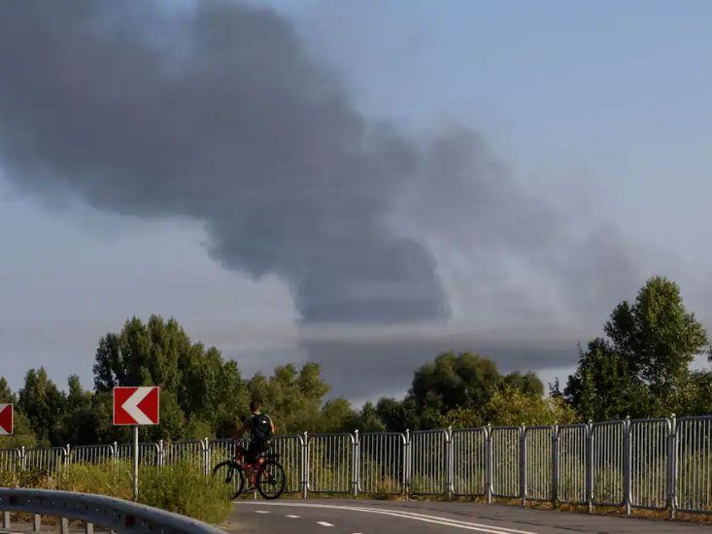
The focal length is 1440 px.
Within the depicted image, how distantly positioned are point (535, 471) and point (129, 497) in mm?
8239

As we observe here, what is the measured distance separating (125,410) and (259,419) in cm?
542

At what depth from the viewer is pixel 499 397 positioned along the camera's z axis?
78346 mm

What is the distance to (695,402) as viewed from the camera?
79.5 metres

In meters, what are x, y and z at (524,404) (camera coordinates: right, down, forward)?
(8.89, 7.27, 75.90)

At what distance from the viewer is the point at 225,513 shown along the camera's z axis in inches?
853

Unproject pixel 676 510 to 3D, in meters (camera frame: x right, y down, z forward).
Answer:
(5.13, 3.89, 22.95)

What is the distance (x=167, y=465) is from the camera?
900 inches

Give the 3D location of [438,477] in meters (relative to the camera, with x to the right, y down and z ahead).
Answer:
(1.82, 4.63, 31.59)

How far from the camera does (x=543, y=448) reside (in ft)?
91.4

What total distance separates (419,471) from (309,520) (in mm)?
11008

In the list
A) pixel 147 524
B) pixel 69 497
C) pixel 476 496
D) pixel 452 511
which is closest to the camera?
pixel 147 524

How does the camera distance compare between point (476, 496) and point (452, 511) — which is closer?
point (452, 511)

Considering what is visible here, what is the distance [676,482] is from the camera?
23.0 m

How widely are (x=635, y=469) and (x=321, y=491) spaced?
12.0 m

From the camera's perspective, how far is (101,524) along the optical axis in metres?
18.0

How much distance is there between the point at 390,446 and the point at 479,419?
141 feet

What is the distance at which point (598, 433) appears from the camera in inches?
1021

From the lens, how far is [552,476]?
2736 cm

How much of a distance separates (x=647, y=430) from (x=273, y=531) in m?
7.63

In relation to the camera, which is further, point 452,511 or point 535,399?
point 535,399

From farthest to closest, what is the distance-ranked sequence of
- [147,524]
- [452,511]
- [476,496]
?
[476,496] > [452,511] > [147,524]

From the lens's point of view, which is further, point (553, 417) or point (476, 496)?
point (553, 417)
